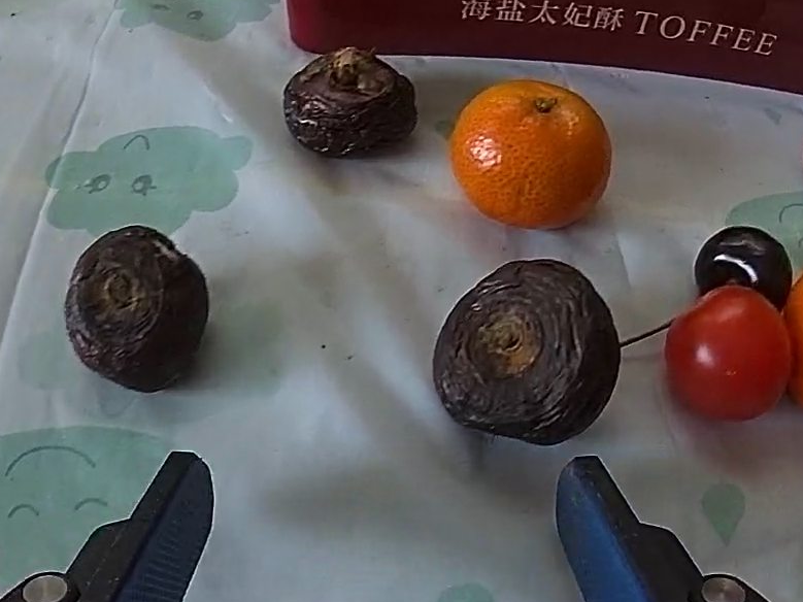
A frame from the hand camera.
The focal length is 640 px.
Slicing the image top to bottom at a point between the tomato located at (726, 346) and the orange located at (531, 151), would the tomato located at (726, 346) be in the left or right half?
right
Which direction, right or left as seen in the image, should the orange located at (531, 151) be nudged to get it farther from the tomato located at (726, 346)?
left
